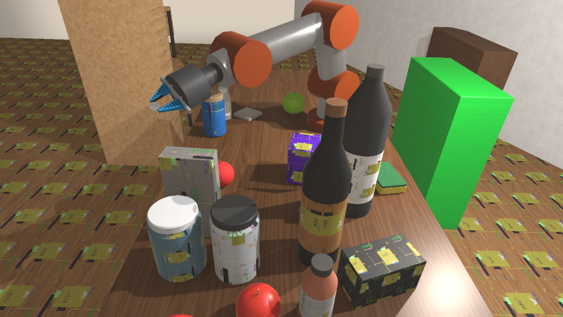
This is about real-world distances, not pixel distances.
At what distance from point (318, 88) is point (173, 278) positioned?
0.661 m

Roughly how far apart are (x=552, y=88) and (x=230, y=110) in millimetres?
2398

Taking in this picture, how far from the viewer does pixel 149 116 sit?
196.7 centimetres

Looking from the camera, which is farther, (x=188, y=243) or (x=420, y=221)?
(x=420, y=221)

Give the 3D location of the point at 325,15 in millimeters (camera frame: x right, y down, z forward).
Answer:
(111, -358, 811)

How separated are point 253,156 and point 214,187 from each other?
12.80 inches

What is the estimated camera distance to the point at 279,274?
22.13 inches

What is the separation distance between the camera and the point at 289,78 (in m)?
1.434

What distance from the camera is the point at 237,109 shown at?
113.5 cm

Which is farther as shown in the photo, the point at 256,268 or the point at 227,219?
the point at 256,268

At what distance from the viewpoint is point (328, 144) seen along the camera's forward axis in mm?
463

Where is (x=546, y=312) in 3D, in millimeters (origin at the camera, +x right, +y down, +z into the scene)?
(1111, 645, 1356)

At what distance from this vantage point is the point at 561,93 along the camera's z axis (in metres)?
2.213

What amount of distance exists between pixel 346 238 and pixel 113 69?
171.6 cm

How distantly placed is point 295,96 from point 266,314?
2.495ft

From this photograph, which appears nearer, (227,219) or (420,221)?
(227,219)

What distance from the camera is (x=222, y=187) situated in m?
0.763

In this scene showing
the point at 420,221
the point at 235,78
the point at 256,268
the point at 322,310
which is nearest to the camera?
the point at 322,310

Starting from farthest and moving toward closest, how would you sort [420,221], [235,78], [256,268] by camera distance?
[235,78] > [420,221] > [256,268]

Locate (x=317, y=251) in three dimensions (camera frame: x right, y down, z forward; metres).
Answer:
(0.061, 0.158, 0.549)

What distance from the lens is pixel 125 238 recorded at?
1.629 metres

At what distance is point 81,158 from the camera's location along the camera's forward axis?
7.295 feet

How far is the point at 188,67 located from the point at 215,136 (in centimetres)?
29.2
